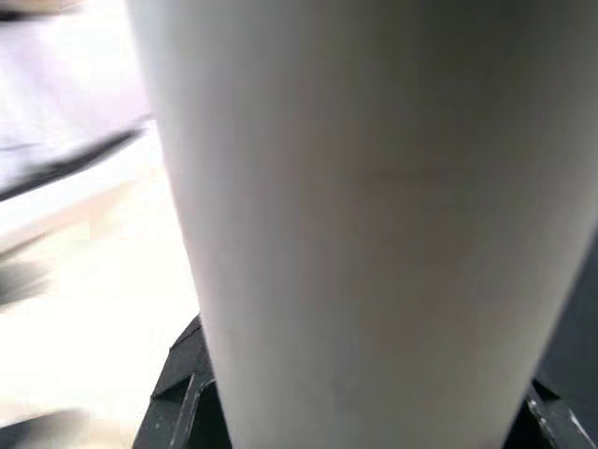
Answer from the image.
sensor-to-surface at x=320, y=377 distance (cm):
5.8
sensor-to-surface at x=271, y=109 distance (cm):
4.5
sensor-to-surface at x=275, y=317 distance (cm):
5.6
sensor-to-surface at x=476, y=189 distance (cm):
4.5
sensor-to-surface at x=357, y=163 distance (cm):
4.5
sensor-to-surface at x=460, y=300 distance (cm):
5.0
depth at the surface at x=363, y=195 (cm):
4.6
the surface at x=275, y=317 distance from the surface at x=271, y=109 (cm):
3.0
